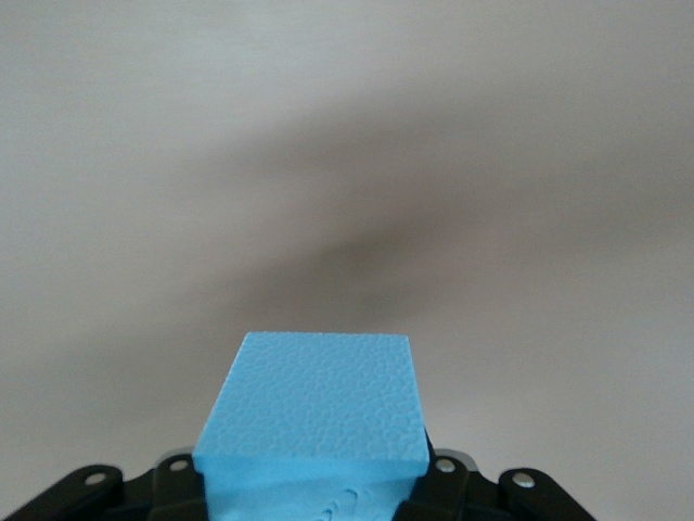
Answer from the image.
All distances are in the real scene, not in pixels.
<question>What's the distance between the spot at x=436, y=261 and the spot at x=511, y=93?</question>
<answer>It comes to 4.6 inches.</answer>
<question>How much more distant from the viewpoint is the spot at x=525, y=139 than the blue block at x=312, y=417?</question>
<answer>The gap is 5.9 inches.</answer>
